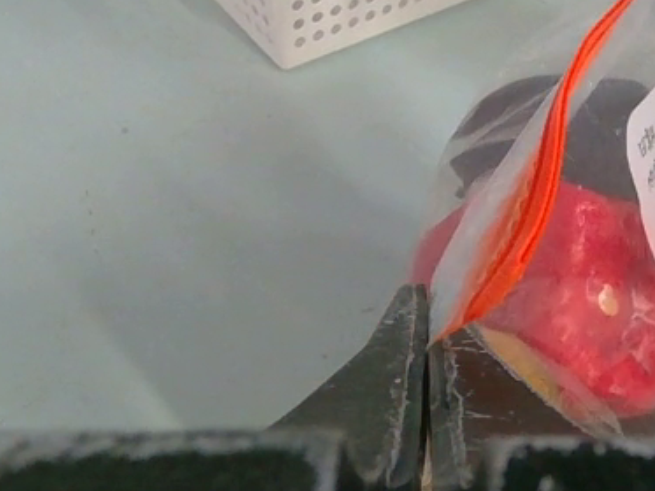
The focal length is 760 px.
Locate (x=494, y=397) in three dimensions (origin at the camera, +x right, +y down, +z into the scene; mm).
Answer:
(20, 18, 89)

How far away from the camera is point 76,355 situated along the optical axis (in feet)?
1.33

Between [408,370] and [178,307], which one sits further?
[178,307]

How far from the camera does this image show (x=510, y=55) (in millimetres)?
551

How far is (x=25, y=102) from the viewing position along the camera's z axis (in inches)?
20.89

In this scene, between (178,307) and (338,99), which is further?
(338,99)

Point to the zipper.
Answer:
(554, 151)

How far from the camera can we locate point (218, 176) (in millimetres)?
482

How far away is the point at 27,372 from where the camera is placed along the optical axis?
15.81 inches

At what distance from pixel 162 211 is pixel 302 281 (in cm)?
10.0

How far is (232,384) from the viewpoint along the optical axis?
39.0 centimetres

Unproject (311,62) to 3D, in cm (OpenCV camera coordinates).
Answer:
(-1.0, -13.3, 55.0)

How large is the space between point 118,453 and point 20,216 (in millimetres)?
463

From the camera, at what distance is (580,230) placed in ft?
0.63

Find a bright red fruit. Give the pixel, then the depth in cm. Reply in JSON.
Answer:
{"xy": [585, 297], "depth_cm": 19.4}

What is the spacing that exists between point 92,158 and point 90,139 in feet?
0.06

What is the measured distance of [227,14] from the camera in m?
0.59

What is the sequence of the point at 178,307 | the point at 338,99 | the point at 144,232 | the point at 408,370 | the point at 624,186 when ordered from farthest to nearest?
1. the point at 338,99
2. the point at 144,232
3. the point at 178,307
4. the point at 624,186
5. the point at 408,370
